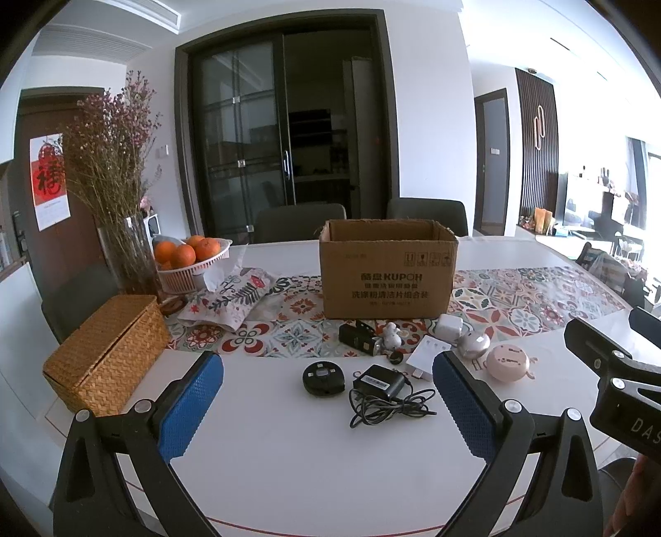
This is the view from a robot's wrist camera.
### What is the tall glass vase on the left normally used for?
A vase is normally used for holding and displaying flowers.

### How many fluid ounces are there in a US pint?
There are 16 US fluid ounces in a US pint.

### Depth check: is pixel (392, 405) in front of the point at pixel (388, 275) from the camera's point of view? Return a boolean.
true

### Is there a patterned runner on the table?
Yes, a colourful patterned runner lies across the table.

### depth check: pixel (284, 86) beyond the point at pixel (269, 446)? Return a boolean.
true

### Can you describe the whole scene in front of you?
I'm looking at a white dining table with a patterned runner, set in a bright home. On it are a brown cardboard box, a woven box, a basket of orange fruit, a vase of dried flowers, and various small electronics and cables. Behind the table are dark chairs and a dark-framed sliding glass door, with a living area off to the right.

